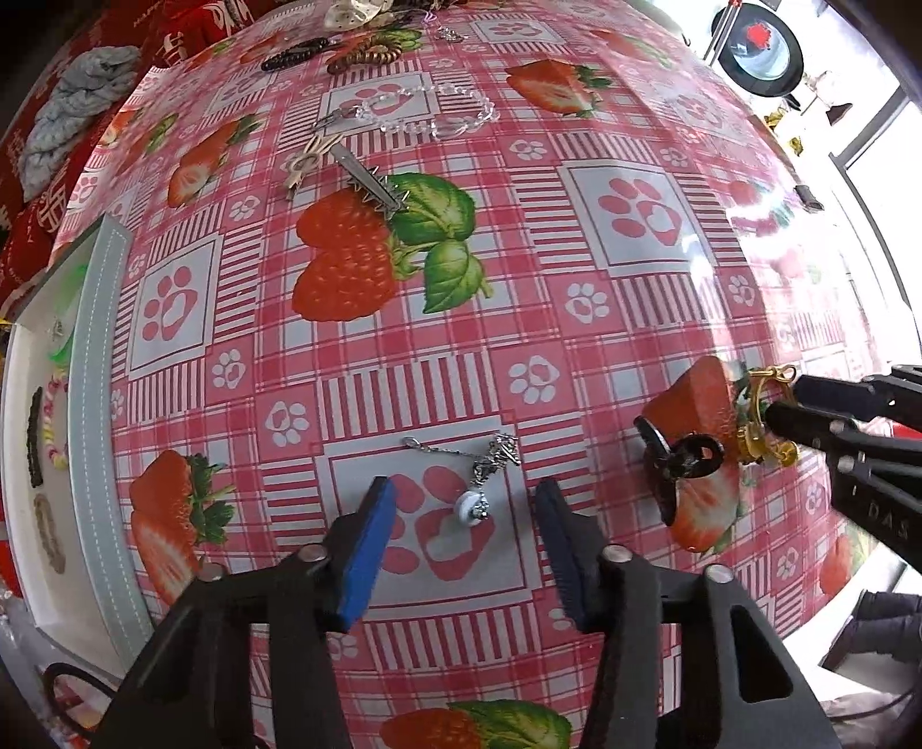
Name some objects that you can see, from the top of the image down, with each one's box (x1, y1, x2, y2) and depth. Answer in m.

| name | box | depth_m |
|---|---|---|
| clear bead bracelet | [354, 84, 499, 140] | 0.156 |
| silver hair clip | [328, 143, 410, 220] | 0.140 |
| black hair clip | [634, 417, 724, 527] | 0.109 |
| silver hair clip | [402, 433, 521, 526] | 0.119 |

